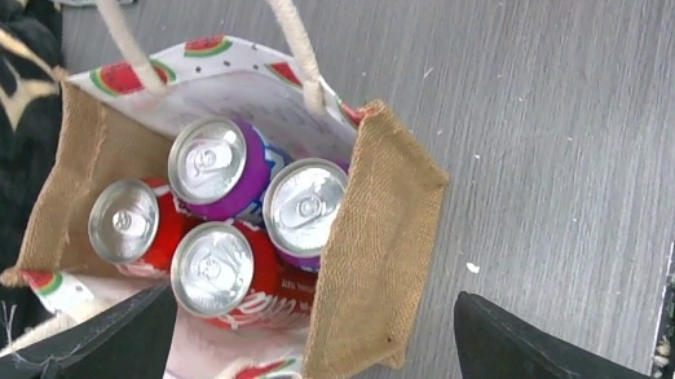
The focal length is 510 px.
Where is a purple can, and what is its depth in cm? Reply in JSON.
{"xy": [224, 164], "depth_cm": 29.3}
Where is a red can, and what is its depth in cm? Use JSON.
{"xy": [230, 278], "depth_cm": 27.8}
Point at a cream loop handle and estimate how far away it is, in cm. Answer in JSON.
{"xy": [118, 29], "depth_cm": 25.0}
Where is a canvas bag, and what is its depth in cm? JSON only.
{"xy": [379, 249], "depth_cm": 27.4}
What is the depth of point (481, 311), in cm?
12.6
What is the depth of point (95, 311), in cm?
28.4
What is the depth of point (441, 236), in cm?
36.0
